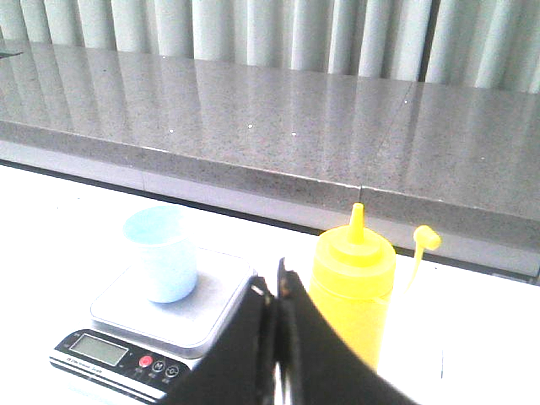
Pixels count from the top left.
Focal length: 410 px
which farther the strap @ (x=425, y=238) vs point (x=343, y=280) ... point (x=343, y=280)
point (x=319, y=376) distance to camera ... 2.7 in
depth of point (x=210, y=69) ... 44.9 in
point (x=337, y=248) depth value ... 11.6 in
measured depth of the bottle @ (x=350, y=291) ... 11.5 in
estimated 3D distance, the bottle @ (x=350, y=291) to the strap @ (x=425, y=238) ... 3.3 in
